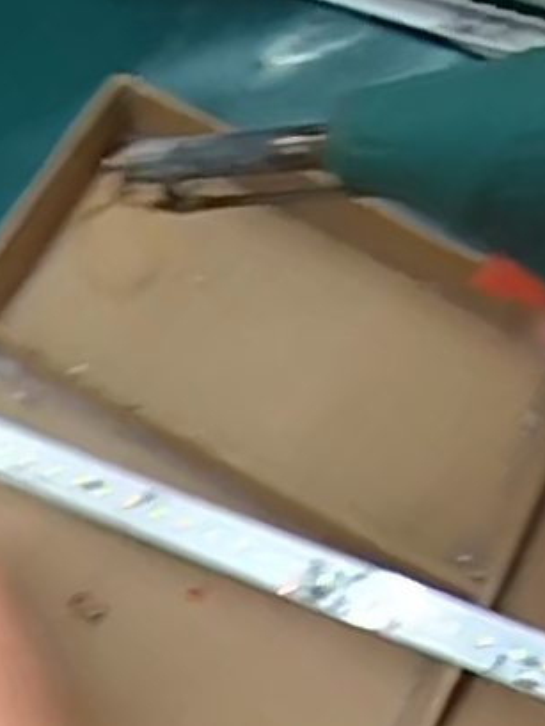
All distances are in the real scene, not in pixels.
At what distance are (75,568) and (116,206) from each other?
13.3 centimetres

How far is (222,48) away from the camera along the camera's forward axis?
1.396 feet

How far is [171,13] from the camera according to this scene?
0.422 metres

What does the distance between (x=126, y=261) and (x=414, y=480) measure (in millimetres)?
133

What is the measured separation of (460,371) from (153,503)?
0.117m

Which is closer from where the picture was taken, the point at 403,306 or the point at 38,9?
the point at 403,306

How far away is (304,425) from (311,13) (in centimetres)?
17.8

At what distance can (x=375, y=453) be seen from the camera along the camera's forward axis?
378 millimetres

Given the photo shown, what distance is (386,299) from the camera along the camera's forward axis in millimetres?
372

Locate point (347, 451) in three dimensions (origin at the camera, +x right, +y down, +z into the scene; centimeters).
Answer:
(2.7, 3.3, 38.0)

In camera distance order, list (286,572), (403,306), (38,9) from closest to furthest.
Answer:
(286,572), (403,306), (38,9)

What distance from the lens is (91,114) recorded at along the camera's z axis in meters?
0.367

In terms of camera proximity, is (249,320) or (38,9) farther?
(38,9)

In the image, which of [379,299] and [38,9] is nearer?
[379,299]

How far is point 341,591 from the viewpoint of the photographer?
0.329m

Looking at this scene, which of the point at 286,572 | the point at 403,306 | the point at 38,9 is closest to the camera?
the point at 286,572

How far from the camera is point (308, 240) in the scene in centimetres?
37.1

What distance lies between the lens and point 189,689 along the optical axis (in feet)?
1.121

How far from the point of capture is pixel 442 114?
0.784 feet

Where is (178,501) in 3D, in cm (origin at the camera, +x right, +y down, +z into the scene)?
(-3.2, 4.7, 34.3)

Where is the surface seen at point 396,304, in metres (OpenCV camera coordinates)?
(0.044, -0.021, 0.372)

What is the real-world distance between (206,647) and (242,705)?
0.022 meters

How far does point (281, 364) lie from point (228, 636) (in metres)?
0.100
